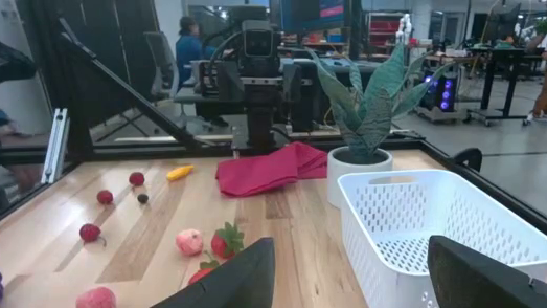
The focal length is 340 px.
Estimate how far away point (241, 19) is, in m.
0.547
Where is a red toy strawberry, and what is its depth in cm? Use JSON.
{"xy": [227, 244], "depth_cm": 38.9}
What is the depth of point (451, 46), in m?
5.041
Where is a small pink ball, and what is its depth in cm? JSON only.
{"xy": [96, 302], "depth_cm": 29.4}
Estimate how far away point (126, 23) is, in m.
3.998
